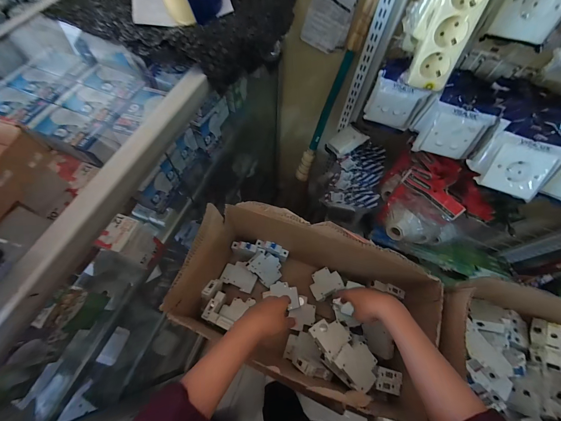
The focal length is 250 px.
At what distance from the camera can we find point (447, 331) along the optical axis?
1.324ft

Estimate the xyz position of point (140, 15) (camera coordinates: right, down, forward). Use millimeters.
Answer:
(-248, -347, 443)

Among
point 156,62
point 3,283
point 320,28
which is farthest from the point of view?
point 320,28

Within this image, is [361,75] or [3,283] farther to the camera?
[361,75]

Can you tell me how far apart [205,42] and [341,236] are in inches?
16.09

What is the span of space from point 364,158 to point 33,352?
0.86m

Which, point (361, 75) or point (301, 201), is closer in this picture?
point (361, 75)

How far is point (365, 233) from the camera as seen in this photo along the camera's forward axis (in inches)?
47.37

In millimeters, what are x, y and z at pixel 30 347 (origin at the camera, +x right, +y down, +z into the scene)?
(-370, 203, 369)

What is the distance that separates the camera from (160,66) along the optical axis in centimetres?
51.6

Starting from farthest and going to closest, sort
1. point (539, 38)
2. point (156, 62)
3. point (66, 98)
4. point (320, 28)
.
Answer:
point (320, 28) → point (156, 62) → point (66, 98) → point (539, 38)

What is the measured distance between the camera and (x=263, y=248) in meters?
0.62

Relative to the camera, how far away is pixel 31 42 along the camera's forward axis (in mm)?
489

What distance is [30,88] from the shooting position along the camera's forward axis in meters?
0.47

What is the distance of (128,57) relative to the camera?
0.51 metres

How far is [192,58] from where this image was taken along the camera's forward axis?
0.41 metres

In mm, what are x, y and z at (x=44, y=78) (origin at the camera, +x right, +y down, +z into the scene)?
(-458, -256, 484)

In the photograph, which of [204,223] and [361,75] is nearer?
[204,223]

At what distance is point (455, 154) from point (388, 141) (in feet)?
1.06

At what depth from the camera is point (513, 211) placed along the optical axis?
0.84 metres

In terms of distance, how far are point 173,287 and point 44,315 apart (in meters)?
0.17

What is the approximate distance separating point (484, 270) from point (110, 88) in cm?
147.9

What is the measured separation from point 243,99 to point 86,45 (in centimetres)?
35.6
